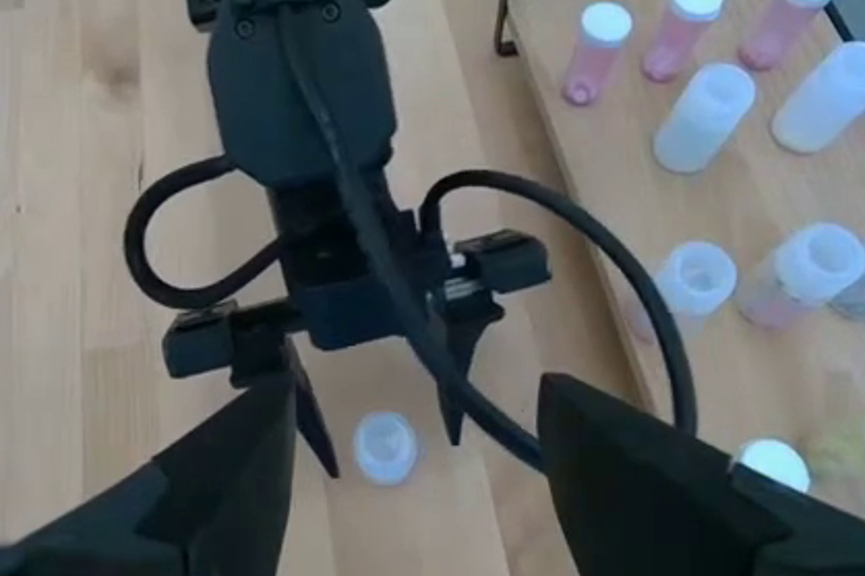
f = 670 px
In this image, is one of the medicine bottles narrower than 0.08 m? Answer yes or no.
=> yes
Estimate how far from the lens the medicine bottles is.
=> around 0.346 m
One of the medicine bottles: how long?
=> around 0.067 m
